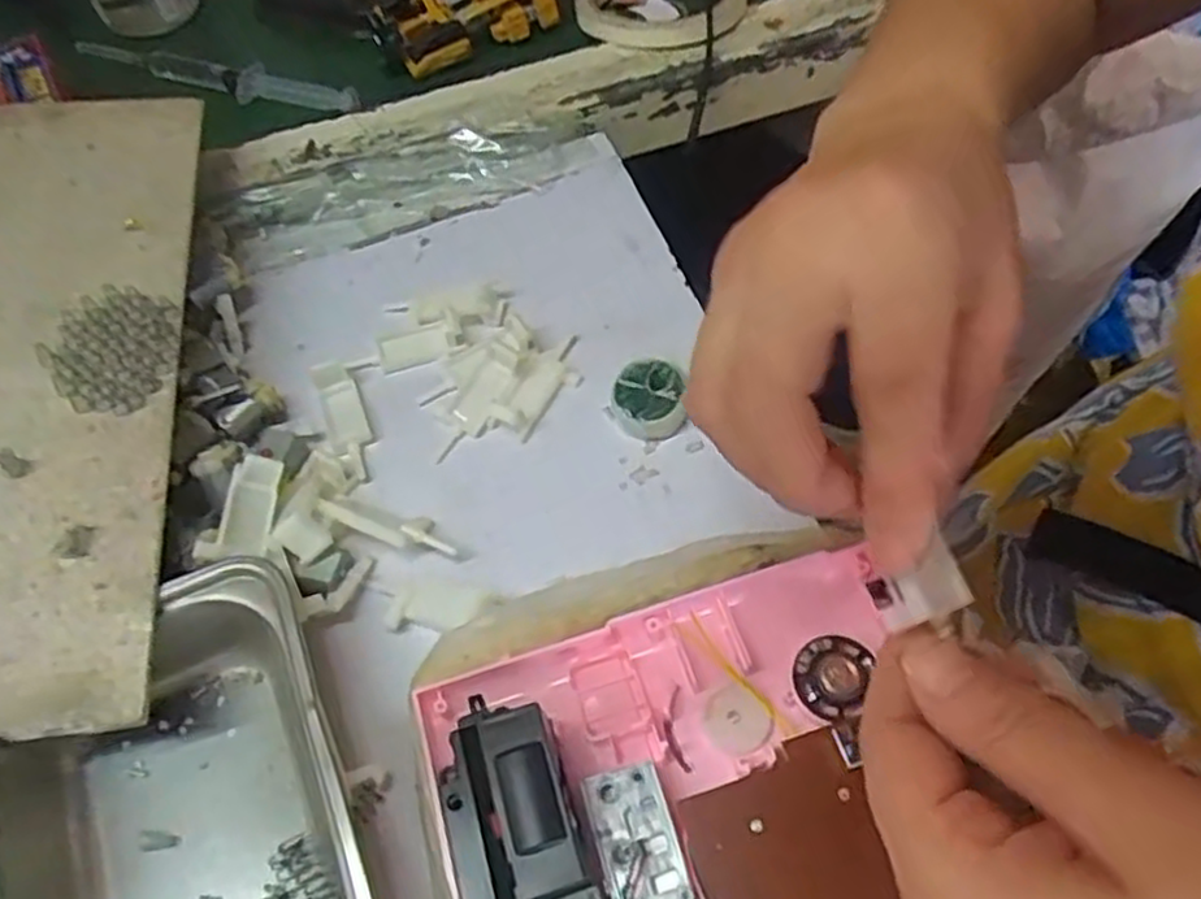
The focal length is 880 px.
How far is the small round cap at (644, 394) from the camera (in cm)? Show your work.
Opposite edges: (648, 358), (648, 441)
True size: about 3.6 cm
Apparent size = 441 - 358 = 83 px
Distance from the camera = focal length * true size / apparent size = 880 * 3.6 / 83 = 38.2 cm
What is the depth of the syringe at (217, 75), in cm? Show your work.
Opposite edges: (98, 57), (355, 90)
True size: about 15.1 cm
Apparent size = sqrt((355 - 98)^2 + (90 - 57)^2) = 259 px
Distance from the camera = focal length * true size / apparent size = 880 * 15.1 / 259 = 51.3 cm
